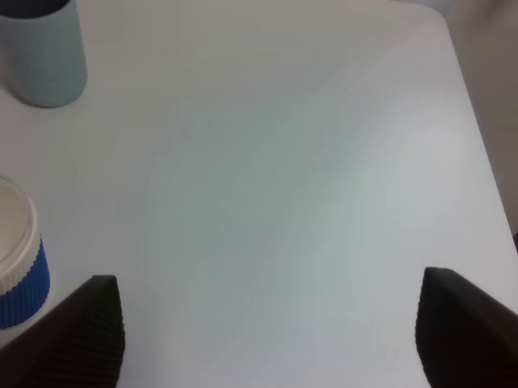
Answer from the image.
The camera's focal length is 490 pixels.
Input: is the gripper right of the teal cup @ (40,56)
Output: Yes.
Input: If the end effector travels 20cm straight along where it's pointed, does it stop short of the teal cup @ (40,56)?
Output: Yes.
